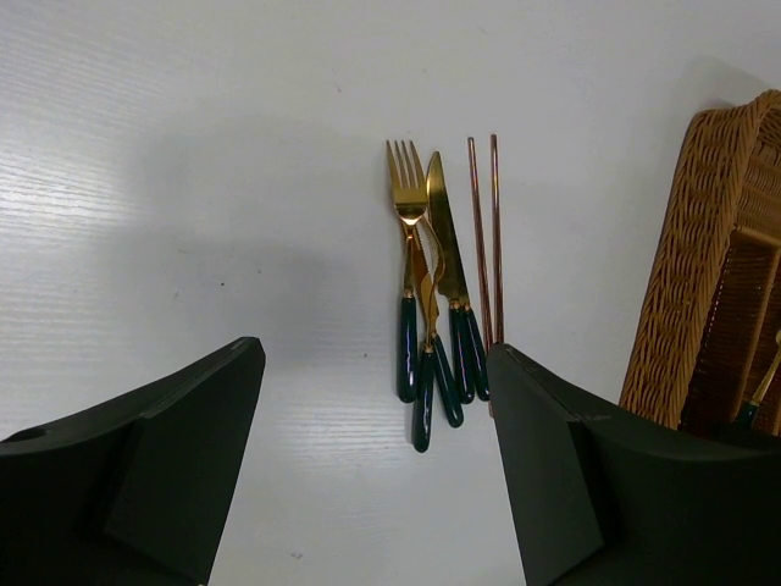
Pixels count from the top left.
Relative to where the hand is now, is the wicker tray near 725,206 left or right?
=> My answer: right.
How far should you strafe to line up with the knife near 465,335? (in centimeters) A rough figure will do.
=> My estimate is 6 cm to the right.
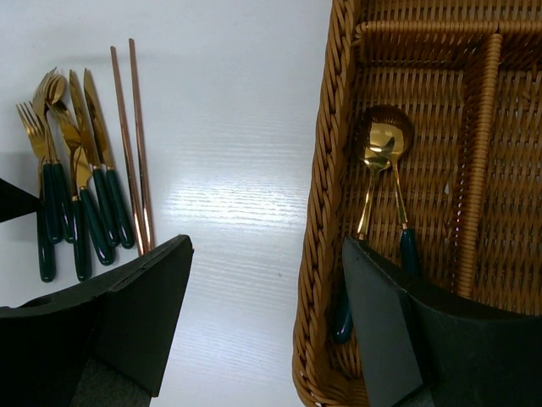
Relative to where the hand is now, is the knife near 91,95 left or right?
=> My answer: left.
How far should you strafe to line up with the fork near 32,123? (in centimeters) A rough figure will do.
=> My estimate is 26 cm to the left.
